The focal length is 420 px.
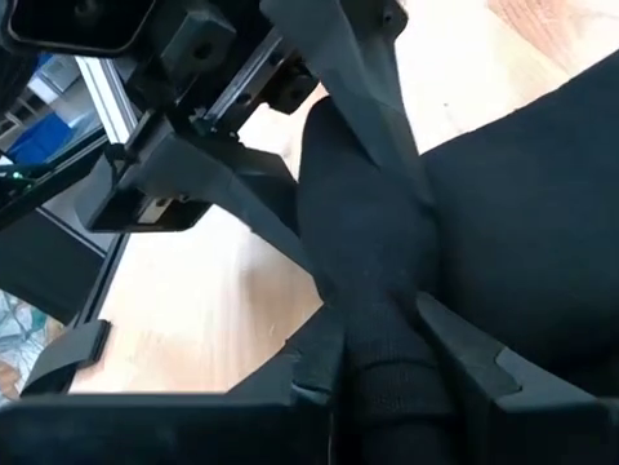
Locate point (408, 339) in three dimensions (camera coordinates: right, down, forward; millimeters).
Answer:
(20, 21, 83)

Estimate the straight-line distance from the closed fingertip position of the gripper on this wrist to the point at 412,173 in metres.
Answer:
0.042

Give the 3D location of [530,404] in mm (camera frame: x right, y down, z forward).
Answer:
(29, 23, 53)

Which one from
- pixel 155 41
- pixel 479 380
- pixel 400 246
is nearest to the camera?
pixel 479 380

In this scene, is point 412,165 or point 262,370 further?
point 412,165

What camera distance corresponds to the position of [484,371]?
64 millimetres

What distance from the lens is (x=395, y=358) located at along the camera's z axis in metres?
0.079

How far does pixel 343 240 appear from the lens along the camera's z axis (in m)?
0.112

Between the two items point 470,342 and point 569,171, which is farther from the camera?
point 569,171

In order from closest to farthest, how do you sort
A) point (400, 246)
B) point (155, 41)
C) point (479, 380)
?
point (479, 380) < point (400, 246) < point (155, 41)

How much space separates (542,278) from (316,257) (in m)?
0.061

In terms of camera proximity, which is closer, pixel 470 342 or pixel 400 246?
pixel 470 342

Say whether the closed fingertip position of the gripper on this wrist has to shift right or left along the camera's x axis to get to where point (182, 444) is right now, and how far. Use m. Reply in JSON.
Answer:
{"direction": "left", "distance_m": 0.030}

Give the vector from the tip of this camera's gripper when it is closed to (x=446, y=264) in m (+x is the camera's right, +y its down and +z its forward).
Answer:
(0.022, -0.009, 0.014)

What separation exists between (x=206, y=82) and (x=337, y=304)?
0.089 metres

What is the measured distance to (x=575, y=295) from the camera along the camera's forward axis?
10.3cm

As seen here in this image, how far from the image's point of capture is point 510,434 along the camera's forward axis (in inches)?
2.12

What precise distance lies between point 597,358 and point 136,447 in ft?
0.351

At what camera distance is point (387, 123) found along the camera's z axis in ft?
0.397

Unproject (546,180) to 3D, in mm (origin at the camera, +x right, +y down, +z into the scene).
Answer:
(76, -17, 128)

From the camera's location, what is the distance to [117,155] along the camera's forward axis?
160mm

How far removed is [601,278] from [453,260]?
0.126 feet

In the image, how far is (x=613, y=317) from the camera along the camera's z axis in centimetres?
9.8

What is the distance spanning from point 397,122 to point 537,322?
0.226 ft

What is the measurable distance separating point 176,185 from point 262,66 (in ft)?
0.159

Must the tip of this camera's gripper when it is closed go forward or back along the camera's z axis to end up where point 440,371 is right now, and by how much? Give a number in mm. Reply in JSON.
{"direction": "back", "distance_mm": 30}

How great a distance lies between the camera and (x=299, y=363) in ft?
0.221
